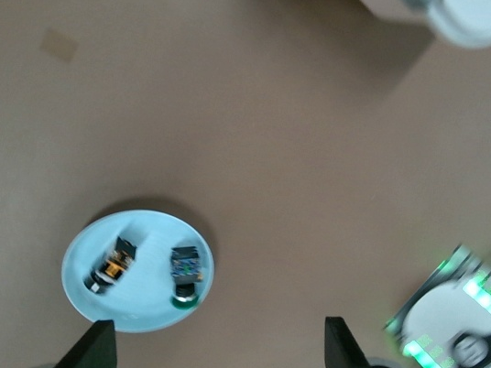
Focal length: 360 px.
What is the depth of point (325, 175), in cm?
48.3
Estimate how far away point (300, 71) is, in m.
0.420
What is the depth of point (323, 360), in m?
0.633
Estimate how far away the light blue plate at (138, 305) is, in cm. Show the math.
Physical span ≈ 18.8 cm
Edges: (61, 271), (212, 271)
Span in pixels = 212 - 61 = 151 px
Depth = focal length × physical span / span in pixels = 360 × 18.8 / 151 = 44.8 cm
